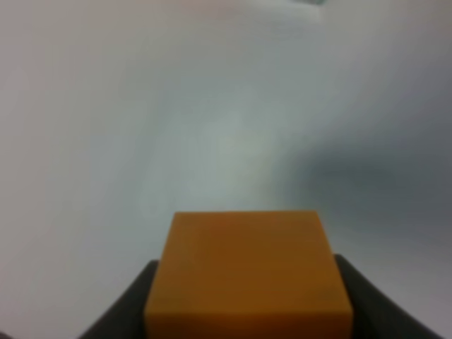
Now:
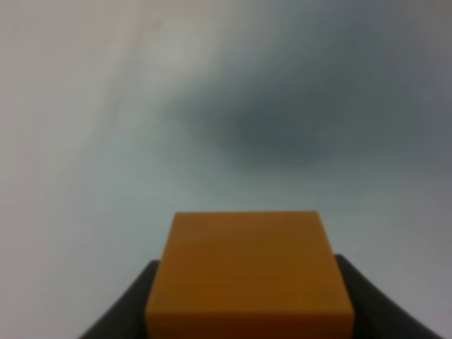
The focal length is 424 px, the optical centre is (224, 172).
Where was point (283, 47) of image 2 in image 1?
[299, 55]
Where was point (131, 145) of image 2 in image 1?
[170, 123]
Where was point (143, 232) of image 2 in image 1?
[166, 200]
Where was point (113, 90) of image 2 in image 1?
[163, 78]
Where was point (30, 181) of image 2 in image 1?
[89, 145]
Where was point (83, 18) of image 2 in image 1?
[152, 23]
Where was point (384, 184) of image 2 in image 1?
[377, 181]
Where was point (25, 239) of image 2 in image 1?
[75, 194]
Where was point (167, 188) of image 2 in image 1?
[192, 163]
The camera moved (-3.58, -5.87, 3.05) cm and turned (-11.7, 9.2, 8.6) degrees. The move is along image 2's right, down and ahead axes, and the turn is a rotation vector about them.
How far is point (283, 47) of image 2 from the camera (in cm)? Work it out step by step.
Match in image 1: (299, 55)
Lens distortion: small
Corrected for the turn = (299, 55) rotated by (11.7, -9.2, -8.6) degrees = (207, -49)
Parallax in y = -49 - 47 = -96 px
Pixels from centre = -49 - 172 = -221 px
Depth = (focal length · move down - pixels from centre · move ahead) / parallax = (424 · (-5.87) - (-221) · 3.05) / (-96) = (-2488.88 - (-674.05)) / (-96) = -1814.83 / (-96) = 18.9 cm
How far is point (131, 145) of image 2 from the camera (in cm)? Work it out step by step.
Match in image 1: (170, 123)
Lens distortion: small
Corrected for the turn = (170, 123) rotated by (11.7, -9.2, -8.6) degrees = (80, 43)
Parallax in y = 43 - 145 = -102 px
Pixels from centre = 43 - 172 = -129 px
Depth = (focal length · move down - pixels from centre · move ahead) / parallax = (424 · (-5.87) - (-129) · 3.05) / (-102) = (-2488.88 - (-393.45)) / (-102) = -2095.43 / (-102) = 20.5 cm
